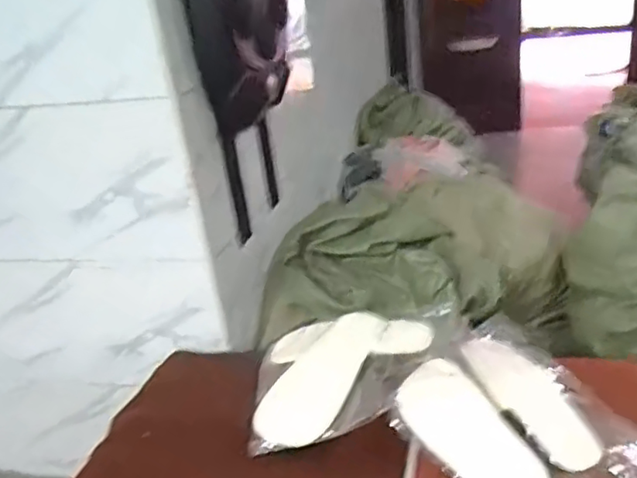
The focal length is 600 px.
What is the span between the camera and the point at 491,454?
772mm

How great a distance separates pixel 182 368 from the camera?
1081 mm

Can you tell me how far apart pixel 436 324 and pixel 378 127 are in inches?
69.34

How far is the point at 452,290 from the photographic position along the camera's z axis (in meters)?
1.687

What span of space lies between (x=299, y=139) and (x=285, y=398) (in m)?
1.194

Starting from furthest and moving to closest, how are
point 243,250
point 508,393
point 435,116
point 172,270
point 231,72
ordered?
point 435,116 > point 172,270 > point 243,250 > point 231,72 > point 508,393

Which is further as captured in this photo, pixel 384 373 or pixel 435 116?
pixel 435 116

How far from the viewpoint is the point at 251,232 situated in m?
1.695

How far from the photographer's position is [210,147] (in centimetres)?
146.5

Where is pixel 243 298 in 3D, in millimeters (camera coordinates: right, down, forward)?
(-201, 160, 1634)

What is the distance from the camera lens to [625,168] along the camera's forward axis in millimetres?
1739

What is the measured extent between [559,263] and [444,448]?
1.306 metres

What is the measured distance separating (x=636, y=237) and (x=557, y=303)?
0.408m

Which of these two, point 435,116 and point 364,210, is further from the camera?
point 435,116

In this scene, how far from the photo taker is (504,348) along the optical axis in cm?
93.4

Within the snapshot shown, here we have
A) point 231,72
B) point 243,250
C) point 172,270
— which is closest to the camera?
point 231,72

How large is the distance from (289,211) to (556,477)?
132.3 centimetres

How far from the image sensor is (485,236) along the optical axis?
6.113ft

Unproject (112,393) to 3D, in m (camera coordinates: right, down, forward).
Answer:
(-0.608, 0.456, 1.822)

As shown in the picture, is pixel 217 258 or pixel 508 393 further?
pixel 217 258

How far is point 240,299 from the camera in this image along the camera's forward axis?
1609mm

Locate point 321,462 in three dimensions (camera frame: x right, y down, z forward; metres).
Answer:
(0.005, 0.316, 0.855)

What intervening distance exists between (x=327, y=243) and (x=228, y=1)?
0.708 meters
